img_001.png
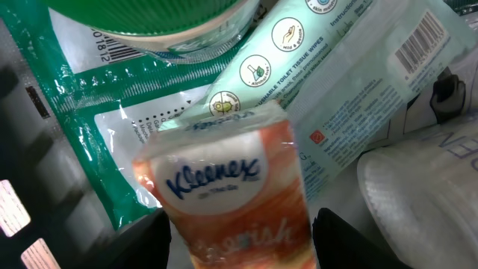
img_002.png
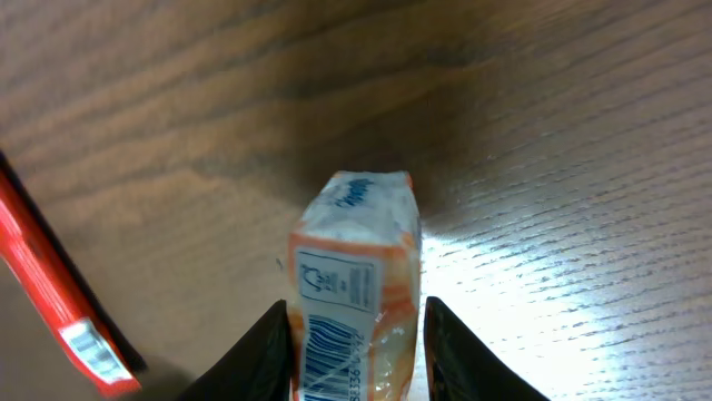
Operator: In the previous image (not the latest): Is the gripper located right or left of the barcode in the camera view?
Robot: Left
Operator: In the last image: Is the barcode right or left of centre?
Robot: Left
